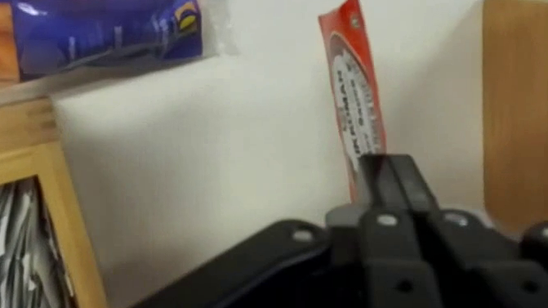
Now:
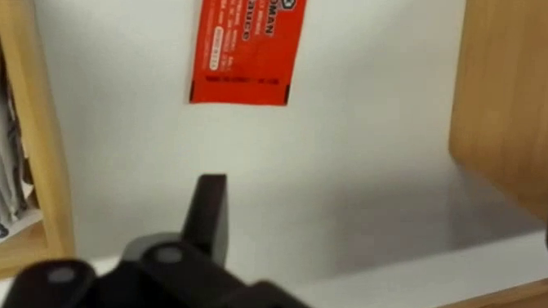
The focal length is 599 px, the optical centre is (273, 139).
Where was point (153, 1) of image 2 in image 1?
[177, 109]
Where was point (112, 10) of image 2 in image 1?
[137, 125]
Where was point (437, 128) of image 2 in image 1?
[472, 191]
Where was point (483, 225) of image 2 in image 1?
hidden
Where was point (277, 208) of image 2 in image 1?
hidden
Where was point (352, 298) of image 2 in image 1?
out of view
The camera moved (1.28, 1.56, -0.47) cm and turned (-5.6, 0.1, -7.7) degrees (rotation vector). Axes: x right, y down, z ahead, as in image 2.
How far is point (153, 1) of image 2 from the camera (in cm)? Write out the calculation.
Same point in image 1: (177, 109)
Lens distortion: small
Corrected for the turn = (177, 109) rotated by (5.6, -0.1, 7.7) degrees = (184, 37)
Disparity in y = 37 − 1 = 36 px
Pixels from centre = 37 − 139 = -102 px
Depth = (focal length × move down − pixels from centre × move ahead) ÷ disparity = (599 × 1.56 − (-102) × (-0.47)) ÷ 36 = (934.44 − 47.94) ÷ 36 = 886.5 ÷ 36 = 24.6 cm
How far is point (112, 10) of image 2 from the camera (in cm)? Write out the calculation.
Same point in image 1: (137, 125)
Lens distortion: small
Corrected for the turn = (137, 125) rotated by (5.6, -0.1, 7.7) degrees = (142, 48)
Disparity in y = 48 − 10 = 38 px
Pixels from centre = 48 − 139 = -91 px
Depth = (focal length × move down − pixels from centre × move ahead) ÷ disparity = (599 × 1.56 − (-91) × (-0.47)) ÷ 38 = (934.44 − 42.77) ÷ 38 = 891.67 ÷ 38 = 23.5 cm
